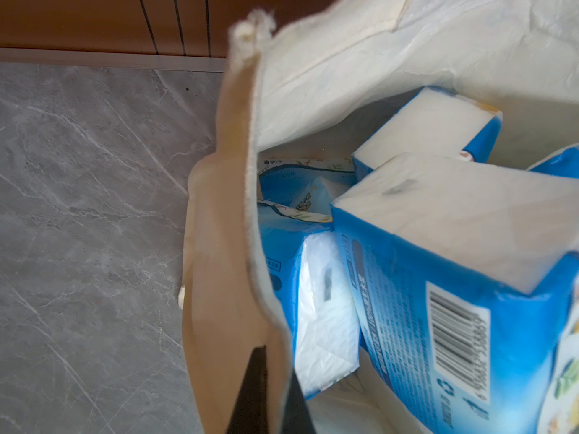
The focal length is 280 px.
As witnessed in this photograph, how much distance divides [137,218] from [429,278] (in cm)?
32.4

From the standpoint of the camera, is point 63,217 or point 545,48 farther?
point 63,217

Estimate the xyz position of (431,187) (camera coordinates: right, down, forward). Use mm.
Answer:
(62, -12, 128)

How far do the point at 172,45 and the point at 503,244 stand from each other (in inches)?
16.60

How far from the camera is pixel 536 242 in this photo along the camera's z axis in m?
0.095

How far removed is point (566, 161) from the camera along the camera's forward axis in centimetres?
15.6

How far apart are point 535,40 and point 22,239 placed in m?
0.470

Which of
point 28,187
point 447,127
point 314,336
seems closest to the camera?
point 314,336

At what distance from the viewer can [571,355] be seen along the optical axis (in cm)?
10.9

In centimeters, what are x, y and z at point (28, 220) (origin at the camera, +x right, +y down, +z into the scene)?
(-29.7, 0.3, 30.4)

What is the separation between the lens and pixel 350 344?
0.558ft

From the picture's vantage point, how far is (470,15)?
0.471 feet

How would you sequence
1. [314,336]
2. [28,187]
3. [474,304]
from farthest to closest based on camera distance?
1. [28,187]
2. [314,336]
3. [474,304]

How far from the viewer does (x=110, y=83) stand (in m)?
0.345

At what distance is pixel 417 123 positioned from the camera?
17.9 centimetres

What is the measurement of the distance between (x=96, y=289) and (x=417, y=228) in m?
0.341

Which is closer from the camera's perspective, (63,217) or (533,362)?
(533,362)

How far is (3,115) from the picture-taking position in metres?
0.312

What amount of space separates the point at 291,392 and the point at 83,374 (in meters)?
0.337

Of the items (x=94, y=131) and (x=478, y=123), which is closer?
(x=478, y=123)

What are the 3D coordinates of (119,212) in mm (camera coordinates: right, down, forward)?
(-205, -5, 326)

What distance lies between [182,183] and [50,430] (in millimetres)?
275

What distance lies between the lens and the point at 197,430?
31.4cm
